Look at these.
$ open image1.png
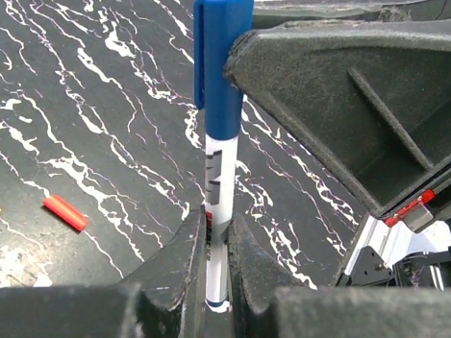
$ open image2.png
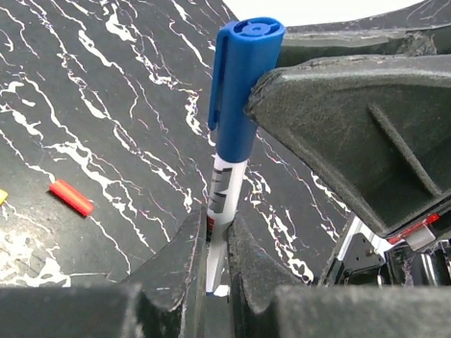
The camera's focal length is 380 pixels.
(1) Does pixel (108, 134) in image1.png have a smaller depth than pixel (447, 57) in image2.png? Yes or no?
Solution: No.
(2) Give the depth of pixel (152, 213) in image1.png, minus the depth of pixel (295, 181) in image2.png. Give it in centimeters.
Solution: -15.5 centimeters.
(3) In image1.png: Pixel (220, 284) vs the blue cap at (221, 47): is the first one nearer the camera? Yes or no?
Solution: No.
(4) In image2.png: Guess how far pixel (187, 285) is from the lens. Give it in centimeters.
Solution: 8.2 centimeters.
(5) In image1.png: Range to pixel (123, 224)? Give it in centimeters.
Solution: 37.2 centimeters.
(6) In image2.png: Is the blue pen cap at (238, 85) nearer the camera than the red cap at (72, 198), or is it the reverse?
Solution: The blue pen cap.
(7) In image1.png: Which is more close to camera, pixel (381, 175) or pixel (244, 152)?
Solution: Pixel (381, 175).
